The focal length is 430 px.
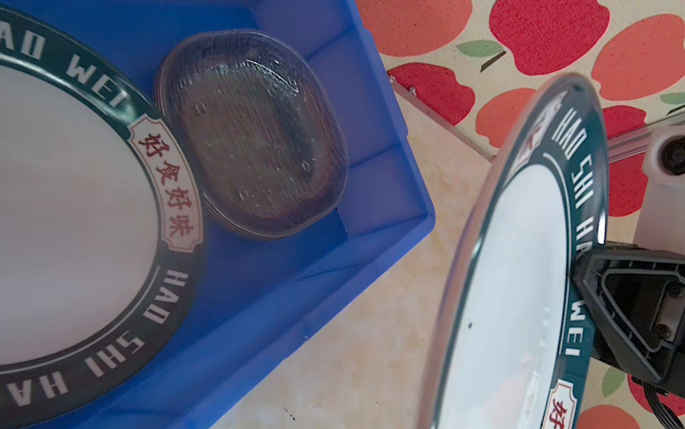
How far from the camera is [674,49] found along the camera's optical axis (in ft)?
1.864

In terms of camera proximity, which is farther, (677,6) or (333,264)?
(677,6)

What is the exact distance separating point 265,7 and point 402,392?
1.199ft

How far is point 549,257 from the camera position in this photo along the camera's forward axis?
0.539ft

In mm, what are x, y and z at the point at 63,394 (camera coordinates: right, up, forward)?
(-123, -76, 210)

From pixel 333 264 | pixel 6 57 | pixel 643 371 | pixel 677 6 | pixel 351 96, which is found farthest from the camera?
pixel 677 6

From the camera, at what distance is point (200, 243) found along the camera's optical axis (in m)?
0.276

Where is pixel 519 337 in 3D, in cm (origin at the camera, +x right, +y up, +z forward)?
(6.9, -4.5, 15.5)

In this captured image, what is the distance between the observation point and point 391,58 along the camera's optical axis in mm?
584

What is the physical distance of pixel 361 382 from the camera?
395mm

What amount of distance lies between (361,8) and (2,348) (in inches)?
17.59

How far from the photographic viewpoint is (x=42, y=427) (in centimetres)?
23.2

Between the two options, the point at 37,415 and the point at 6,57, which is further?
the point at 6,57

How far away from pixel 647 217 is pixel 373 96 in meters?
0.228

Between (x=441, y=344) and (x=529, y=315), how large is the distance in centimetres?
10.3

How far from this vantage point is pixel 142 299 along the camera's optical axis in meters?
0.251

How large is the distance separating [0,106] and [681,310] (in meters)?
0.352

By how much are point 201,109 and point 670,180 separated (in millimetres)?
309

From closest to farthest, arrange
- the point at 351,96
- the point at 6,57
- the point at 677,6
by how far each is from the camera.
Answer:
the point at 6,57 → the point at 351,96 → the point at 677,6

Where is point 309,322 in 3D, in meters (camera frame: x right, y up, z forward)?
(-0.017, -0.058, 0.245)

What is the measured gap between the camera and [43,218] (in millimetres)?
246

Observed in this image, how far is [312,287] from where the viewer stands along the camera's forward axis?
0.302 metres

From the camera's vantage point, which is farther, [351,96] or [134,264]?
[351,96]
